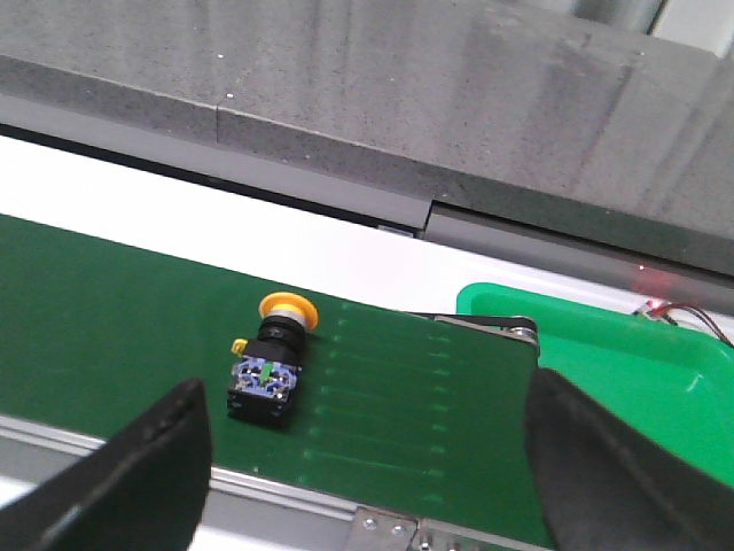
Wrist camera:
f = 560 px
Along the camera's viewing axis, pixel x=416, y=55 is 73.2 centimetres out.
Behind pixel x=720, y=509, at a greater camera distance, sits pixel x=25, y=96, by 49.6 centimetres.
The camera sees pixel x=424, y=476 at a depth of 31.8 centimetres.
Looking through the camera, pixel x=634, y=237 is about 54.4 centimetres away.
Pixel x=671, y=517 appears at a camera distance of 6.5 centimetres.
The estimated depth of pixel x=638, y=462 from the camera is 7.8 centimetres.
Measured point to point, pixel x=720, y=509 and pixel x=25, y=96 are 65.0 centimetres apart.
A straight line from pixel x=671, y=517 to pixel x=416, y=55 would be 73.0 centimetres long.
